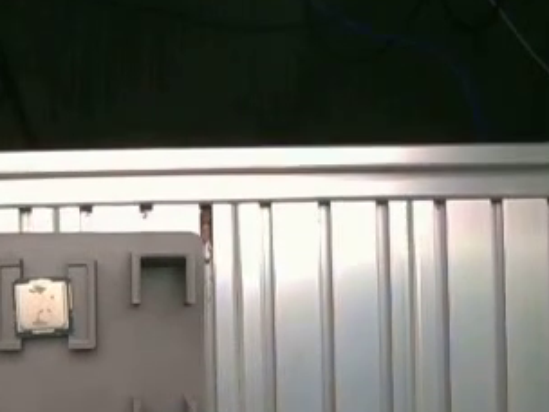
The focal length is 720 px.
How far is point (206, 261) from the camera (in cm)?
47.8
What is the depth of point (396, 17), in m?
1.32
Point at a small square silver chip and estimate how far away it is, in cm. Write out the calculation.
Location: (38, 299)
Opposite edges: (42, 279), (42, 335)
Apparent size = 335 − 279 = 56 px
True size ≈ 3.5 cm
Depth = focal length × true size / apparent size = 720 × 3.5 / 56 = 45.0 cm
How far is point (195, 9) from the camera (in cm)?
130.3
